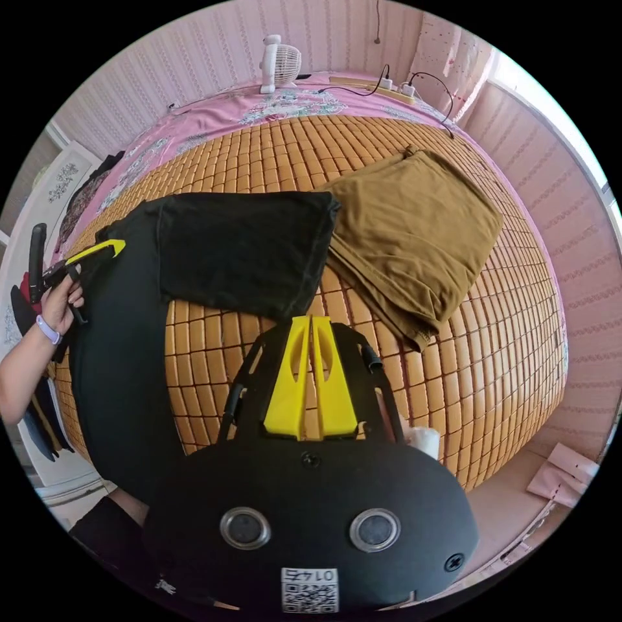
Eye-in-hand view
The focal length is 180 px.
What depth would a depth sensor at the camera report for the surface at 285,238 (inches)? Number only.
8.0
Check: the surface at 414,209 nearer than 5 inches to camera?
Nope.
the depth at the surface at 232,252 (inches)? Number only.
8.2
Need depth of the surface at 181,322 from the camera. I need it in inches. Number only.
7.9
From where this photo was taken, how far away is the surface at 206,306 (inches)? Number only.
8.0
How far into the scene is the surface at 175,383, counting from the camera (inches)? Number only.
7.3
